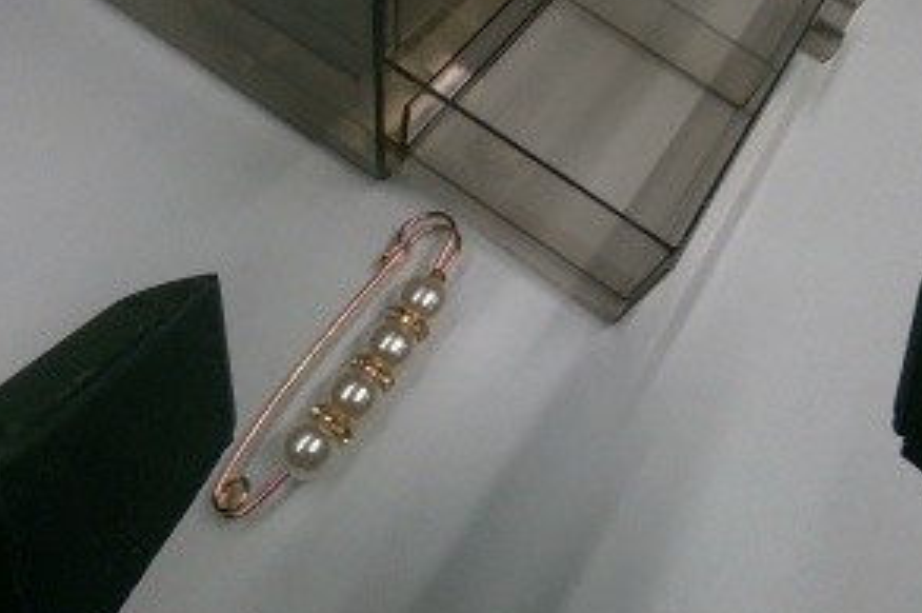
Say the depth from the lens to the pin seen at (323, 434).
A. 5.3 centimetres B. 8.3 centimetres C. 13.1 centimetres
C. 13.1 centimetres
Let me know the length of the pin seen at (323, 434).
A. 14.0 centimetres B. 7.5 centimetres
B. 7.5 centimetres
